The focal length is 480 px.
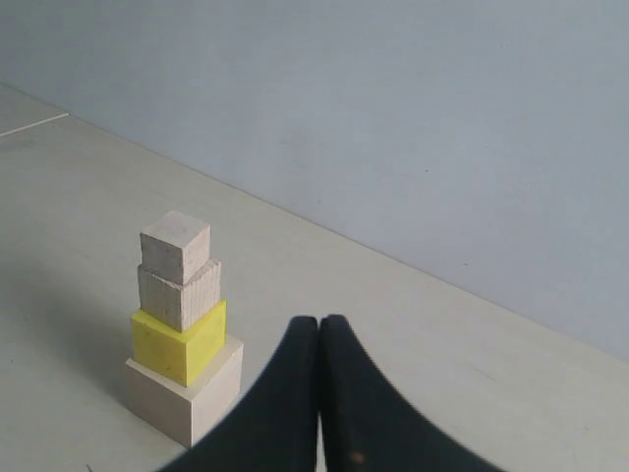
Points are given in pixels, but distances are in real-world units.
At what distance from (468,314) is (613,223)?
0.715 ft

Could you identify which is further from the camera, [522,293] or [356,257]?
[356,257]

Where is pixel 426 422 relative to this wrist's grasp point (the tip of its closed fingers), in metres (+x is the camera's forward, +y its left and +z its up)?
(-0.048, -0.015, 0.004)

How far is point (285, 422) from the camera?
72 mm

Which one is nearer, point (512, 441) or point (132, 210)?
point (512, 441)

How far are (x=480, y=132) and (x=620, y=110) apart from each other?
0.491 ft

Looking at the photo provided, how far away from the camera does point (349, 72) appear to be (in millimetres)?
674

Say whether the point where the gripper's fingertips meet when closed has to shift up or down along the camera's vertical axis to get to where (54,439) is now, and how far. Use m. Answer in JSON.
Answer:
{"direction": "down", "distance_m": 0.180}

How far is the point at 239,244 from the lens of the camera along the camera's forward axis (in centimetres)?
75.8

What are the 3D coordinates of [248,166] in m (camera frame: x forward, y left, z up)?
(0.854, 0.113, 0.090)

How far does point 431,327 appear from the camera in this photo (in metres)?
0.658

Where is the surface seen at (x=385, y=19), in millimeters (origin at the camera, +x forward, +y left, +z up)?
(618, -93, 252)

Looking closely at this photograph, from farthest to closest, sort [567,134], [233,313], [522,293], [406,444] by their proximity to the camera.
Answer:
[522,293]
[233,313]
[567,134]
[406,444]

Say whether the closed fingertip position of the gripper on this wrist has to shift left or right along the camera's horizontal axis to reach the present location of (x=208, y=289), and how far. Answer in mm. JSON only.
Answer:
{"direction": "left", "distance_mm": 92}

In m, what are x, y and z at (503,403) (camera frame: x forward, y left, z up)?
(0.571, -0.223, -0.217)

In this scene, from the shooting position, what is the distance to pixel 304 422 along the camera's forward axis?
7.3 cm

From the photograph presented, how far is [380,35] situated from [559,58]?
214mm

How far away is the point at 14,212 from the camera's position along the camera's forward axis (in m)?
0.754

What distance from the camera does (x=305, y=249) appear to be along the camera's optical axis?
767 mm

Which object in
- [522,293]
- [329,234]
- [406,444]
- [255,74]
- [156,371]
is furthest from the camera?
[329,234]

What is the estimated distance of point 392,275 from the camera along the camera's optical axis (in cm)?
74.0

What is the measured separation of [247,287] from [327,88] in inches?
12.11

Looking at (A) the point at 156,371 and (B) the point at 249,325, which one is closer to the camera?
(A) the point at 156,371

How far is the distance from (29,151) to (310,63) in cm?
57.0

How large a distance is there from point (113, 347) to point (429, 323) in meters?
0.405

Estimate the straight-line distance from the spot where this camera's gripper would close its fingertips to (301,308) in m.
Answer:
0.545

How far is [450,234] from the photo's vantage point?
703 mm
